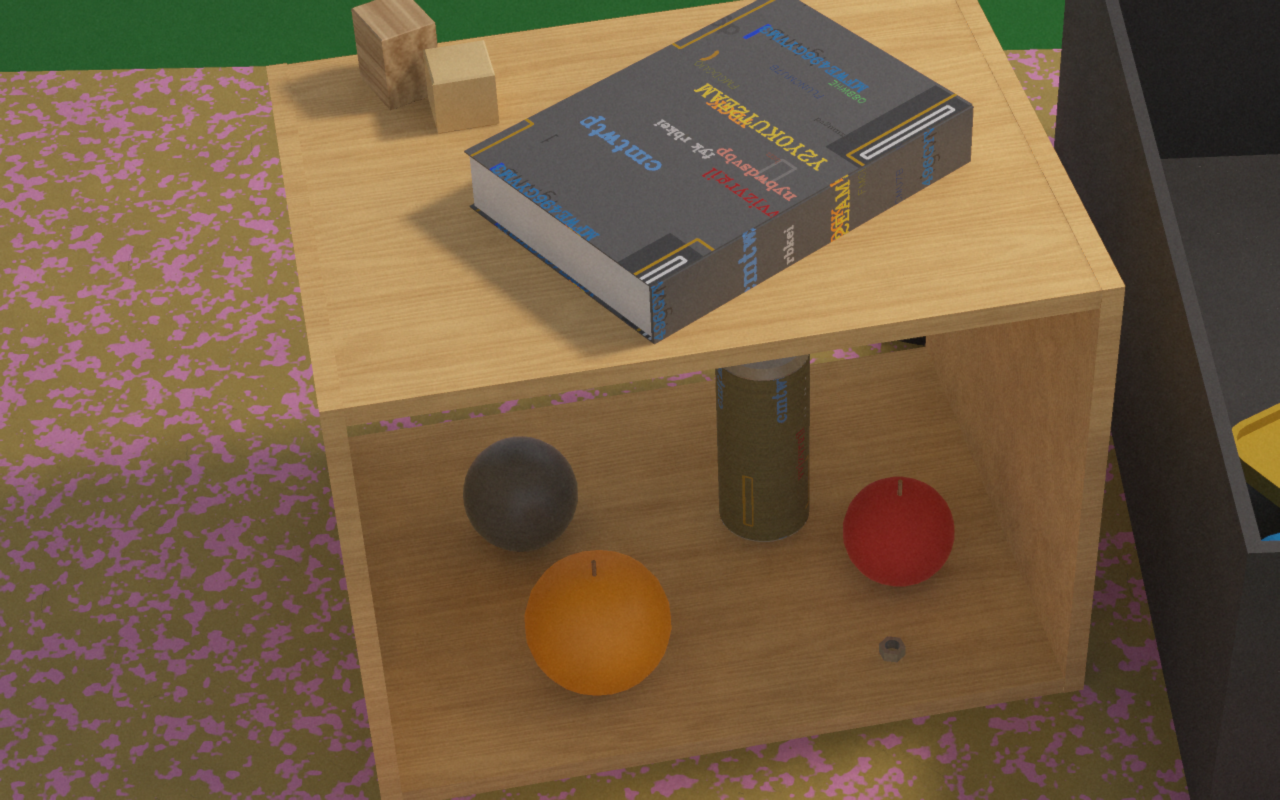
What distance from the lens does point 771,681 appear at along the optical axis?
4.889 feet

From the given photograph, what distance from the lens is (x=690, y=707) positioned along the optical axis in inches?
58.20

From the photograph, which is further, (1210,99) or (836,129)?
(1210,99)

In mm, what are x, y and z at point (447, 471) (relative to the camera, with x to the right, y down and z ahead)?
(-116, 43, 1627)

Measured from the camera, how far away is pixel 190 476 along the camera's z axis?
1649 mm

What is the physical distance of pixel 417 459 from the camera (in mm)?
1636

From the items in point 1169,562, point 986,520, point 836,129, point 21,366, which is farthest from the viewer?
point 21,366

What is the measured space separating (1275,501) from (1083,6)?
0.360 meters

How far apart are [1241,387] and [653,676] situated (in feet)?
1.422

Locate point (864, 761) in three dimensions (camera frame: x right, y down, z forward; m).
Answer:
(0.122, 0.196, 1.460)

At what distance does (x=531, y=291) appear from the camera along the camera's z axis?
4.315ft

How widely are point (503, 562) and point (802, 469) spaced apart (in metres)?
0.182

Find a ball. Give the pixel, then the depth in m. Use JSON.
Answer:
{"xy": [520, 494], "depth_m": 1.528}

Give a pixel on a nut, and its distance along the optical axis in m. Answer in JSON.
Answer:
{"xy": [892, 644], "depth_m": 1.503}

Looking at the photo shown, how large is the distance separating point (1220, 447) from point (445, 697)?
0.452 m

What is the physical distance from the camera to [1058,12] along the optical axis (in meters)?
3.221

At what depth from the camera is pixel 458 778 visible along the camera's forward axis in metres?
1.447

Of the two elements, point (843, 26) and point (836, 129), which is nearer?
point (836, 129)

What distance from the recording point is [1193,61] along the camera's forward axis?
70.48 inches
